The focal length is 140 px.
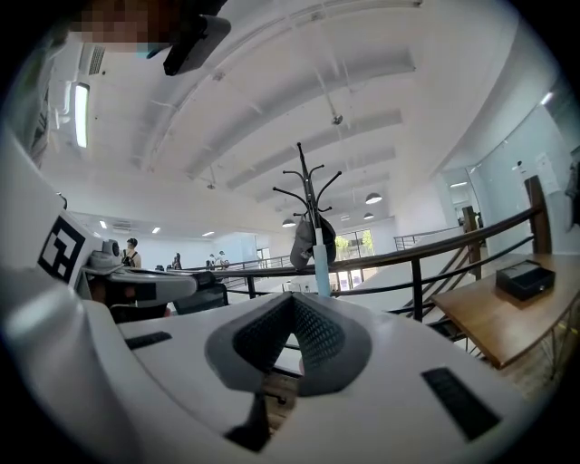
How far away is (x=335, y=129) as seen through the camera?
9.169 ft

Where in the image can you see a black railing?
(423, 253)

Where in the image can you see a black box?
(526,278)

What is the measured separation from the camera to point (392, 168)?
13.005 feet

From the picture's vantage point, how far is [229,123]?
2307mm

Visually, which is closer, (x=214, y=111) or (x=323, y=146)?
(x=214, y=111)

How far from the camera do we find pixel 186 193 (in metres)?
4.172

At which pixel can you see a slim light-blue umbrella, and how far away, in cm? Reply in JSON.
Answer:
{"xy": [321, 265], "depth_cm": 64.6}

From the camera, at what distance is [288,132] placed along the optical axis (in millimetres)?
2884

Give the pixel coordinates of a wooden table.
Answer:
(507, 317)

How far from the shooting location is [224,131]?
247.2 centimetres

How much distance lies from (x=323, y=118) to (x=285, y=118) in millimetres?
866

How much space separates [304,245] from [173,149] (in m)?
3.972

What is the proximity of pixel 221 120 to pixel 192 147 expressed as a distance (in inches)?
42.64

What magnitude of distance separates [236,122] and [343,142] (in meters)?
2.656

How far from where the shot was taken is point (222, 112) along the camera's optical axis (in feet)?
6.625

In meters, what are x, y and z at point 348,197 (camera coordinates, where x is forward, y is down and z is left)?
(5.694, -1.460, -2.549)

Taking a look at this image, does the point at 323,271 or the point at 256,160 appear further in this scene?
the point at 256,160

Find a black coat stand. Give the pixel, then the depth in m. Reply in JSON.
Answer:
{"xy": [311, 195], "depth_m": 0.770}

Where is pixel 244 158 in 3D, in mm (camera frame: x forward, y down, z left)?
(3544, -2060, 1325)

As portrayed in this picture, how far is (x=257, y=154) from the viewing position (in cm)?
350.1

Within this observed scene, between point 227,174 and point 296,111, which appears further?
point 227,174
